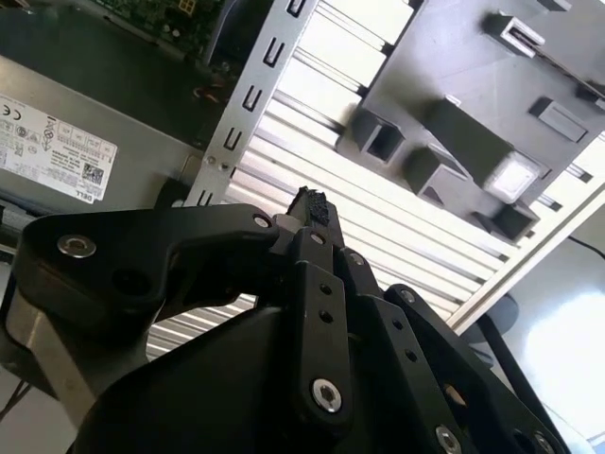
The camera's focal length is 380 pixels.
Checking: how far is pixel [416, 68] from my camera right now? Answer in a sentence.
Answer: The camera sees pixel [416, 68] at a depth of 12.6 inches.
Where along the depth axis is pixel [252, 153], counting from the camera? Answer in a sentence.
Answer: Pixel [252, 153] is at a depth of 14.3 inches.
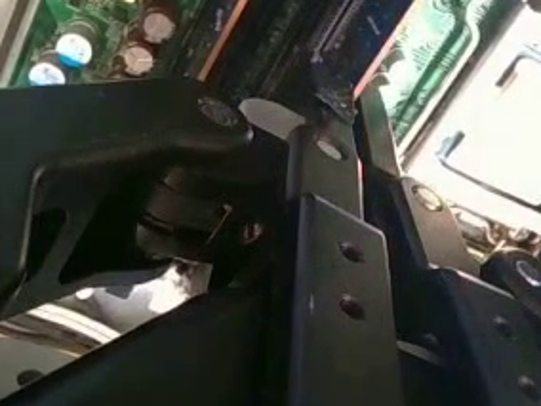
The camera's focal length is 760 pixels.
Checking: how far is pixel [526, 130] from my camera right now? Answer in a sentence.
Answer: The camera sees pixel [526, 130] at a depth of 7.2 inches.
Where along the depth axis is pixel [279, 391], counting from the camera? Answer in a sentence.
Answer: Pixel [279, 391] is at a depth of 2.8 inches.
